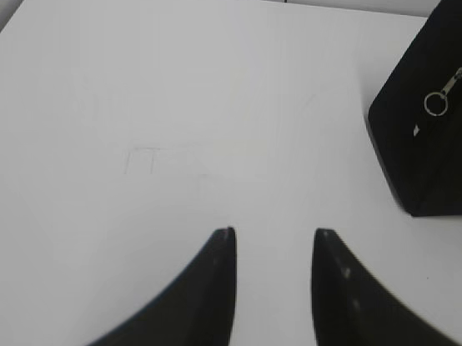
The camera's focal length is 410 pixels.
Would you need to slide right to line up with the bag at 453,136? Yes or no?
yes
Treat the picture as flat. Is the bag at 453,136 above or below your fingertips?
above
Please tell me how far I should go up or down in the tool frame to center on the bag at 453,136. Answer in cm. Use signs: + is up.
-4.9
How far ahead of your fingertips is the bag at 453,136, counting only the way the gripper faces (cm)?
24.3
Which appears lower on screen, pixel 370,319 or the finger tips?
pixel 370,319
